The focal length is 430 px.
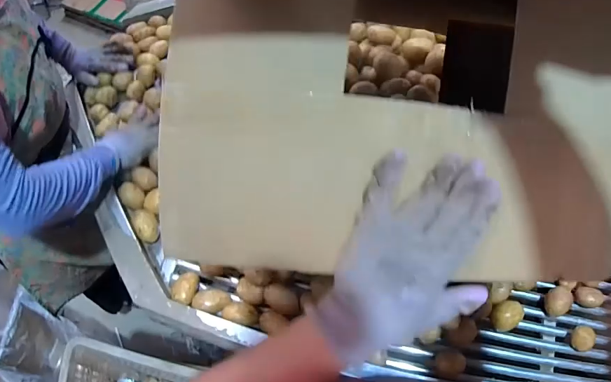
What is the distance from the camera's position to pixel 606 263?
328 millimetres

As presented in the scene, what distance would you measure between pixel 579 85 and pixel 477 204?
5.66 inches

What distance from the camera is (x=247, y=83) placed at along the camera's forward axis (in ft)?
1.04

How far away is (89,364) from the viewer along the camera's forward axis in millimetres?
827

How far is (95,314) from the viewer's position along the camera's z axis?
1.34 m

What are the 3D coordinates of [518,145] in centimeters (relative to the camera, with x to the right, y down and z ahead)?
(17.6, -4.0, 32.6)

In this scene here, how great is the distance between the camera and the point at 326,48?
312mm

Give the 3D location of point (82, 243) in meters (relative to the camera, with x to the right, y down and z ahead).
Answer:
(-0.457, 0.096, 0.783)

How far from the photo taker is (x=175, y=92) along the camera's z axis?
0.32 m

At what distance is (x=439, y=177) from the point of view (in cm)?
30.8

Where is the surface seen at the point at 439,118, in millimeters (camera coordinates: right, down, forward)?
(103, -58, 324)

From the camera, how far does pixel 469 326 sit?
61.2 centimetres

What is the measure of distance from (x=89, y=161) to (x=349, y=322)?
52.4cm

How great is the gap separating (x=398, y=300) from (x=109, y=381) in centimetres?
94.4

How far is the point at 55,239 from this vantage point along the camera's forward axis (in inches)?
27.59
